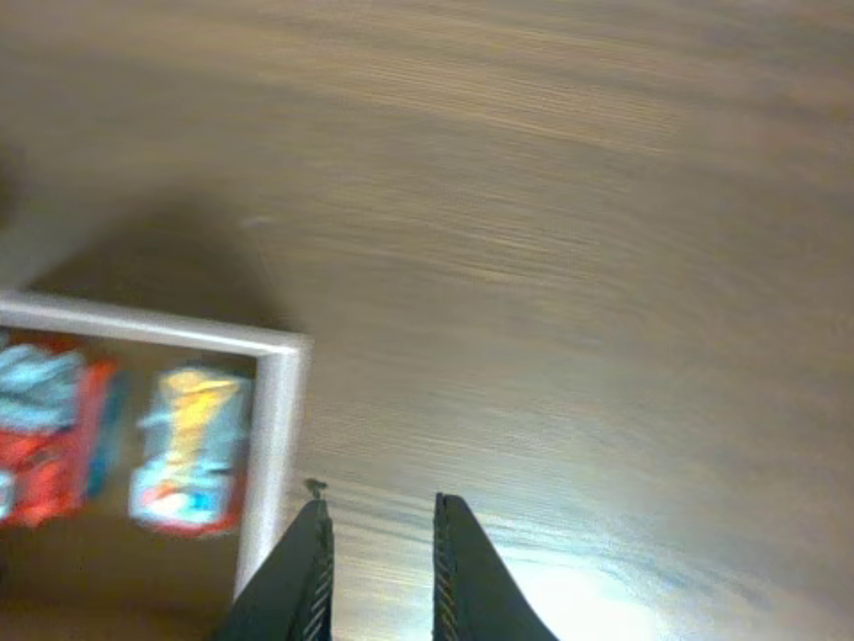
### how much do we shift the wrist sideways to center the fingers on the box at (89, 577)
17.6 cm left

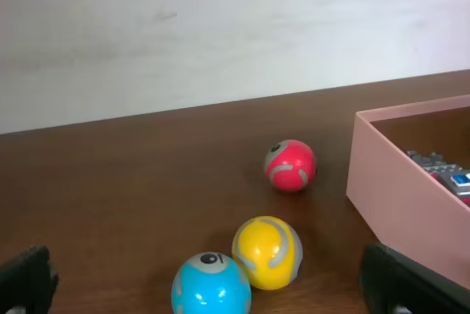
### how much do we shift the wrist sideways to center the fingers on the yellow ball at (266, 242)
4.4 cm right

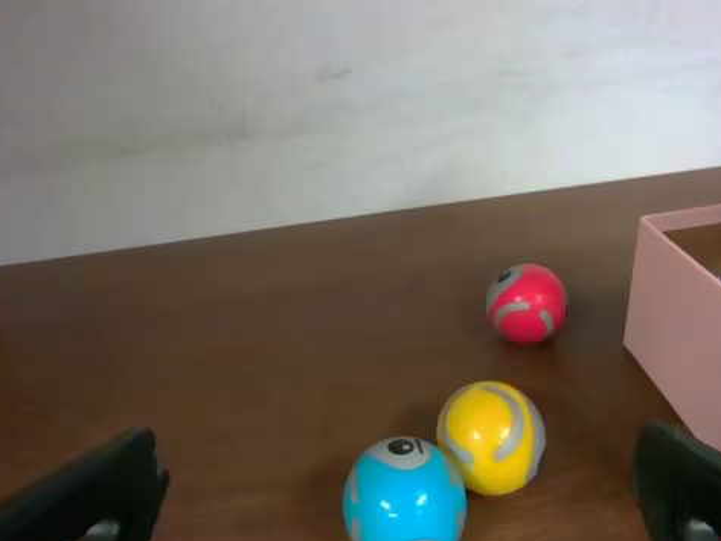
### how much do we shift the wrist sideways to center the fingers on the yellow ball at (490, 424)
4.4 cm right

